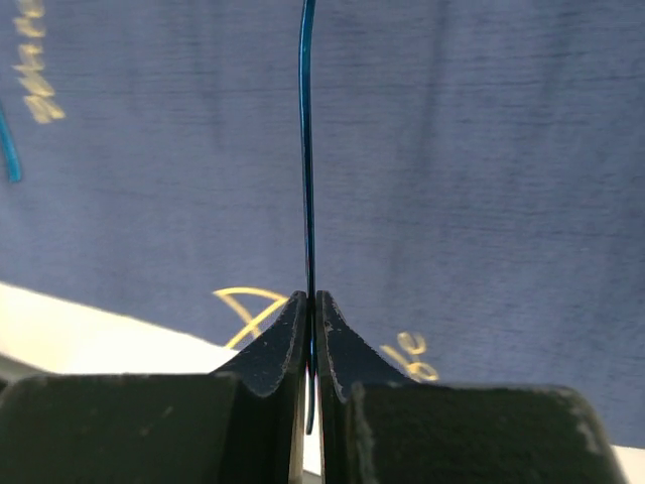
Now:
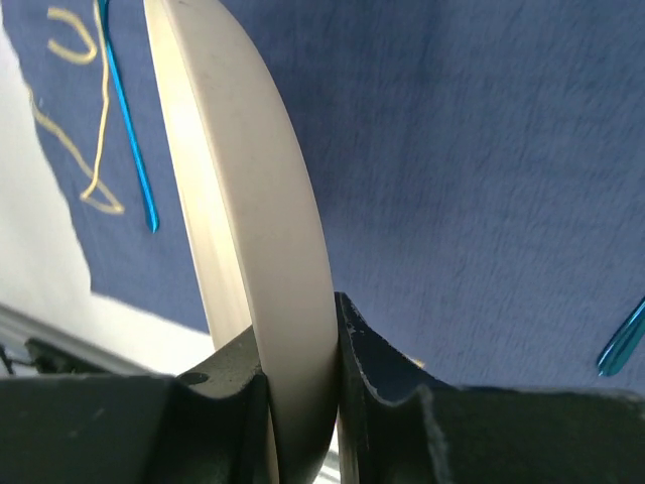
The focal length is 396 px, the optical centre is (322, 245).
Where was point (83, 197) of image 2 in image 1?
out of view
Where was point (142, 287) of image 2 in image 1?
[11, 256]
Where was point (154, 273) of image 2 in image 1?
[20, 235]
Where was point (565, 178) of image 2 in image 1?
[372, 39]
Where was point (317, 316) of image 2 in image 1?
moved
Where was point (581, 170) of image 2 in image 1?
[384, 27]
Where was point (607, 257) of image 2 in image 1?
[429, 124]
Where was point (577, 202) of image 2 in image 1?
[389, 63]
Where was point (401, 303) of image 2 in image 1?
[250, 222]
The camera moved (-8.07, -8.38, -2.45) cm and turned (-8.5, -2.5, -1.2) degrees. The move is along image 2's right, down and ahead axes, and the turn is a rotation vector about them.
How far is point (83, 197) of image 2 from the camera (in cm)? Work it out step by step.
Same point in image 1: out of view, so can't triangulate
Depth ≈ 33.1 cm
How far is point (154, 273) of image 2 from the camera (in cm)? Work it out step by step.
Same point in image 1: (20, 235)
Lens distortion: small
Corrected for the turn = (20, 235) rotated by (8.5, 2.5, 1.2) degrees = (43, 171)
Parallax in x = 43 - 154 = -111 px
Pixels from centre = 43 - 322 = -279 px
Depth = (focal length * move right - pixels from centre * move ahead) / parallax = (396 * (-8.07) - (-279) * (-2.45)) / (-111) = (-3195.72 - 683.55) / (-111) = -3879.27 / (-111) = 34.9 cm
